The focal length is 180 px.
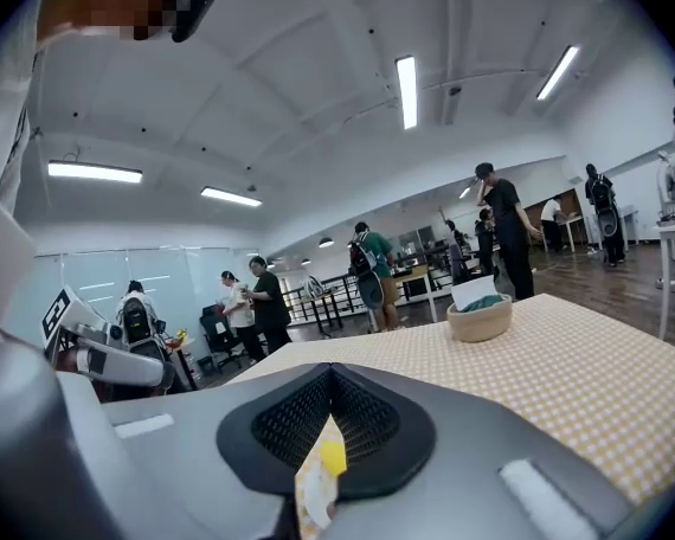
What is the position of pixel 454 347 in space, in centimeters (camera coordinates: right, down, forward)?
(32.2, 21.2, 42.1)

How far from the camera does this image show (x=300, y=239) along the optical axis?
429.3cm

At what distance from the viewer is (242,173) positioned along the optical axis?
313.1cm

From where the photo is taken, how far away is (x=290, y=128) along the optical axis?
2629 mm

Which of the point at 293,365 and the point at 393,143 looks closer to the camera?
the point at 293,365

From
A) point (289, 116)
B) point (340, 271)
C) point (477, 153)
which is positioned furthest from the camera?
point (340, 271)

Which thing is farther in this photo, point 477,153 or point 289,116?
point 477,153

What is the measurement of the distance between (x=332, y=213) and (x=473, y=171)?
3092 millimetres

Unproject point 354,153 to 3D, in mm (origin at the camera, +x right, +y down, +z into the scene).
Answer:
(397, -2607, 3579)

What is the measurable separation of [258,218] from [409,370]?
5347mm

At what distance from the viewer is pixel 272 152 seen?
3.03 m

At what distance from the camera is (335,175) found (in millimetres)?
3823

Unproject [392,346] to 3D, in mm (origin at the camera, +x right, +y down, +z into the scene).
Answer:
(187, 257, 562)

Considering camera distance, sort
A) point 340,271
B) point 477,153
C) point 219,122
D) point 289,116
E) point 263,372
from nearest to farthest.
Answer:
point 263,372, point 219,122, point 289,116, point 477,153, point 340,271

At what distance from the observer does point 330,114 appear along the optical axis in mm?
2559

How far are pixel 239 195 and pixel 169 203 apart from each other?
1.61m

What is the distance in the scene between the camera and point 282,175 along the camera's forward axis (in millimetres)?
3787

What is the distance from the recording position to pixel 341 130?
9.757 feet

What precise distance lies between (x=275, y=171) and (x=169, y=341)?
371.8 cm

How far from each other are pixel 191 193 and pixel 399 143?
4.51 metres

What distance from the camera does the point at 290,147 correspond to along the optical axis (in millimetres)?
3072

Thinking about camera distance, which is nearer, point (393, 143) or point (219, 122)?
point (219, 122)

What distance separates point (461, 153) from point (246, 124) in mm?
4009
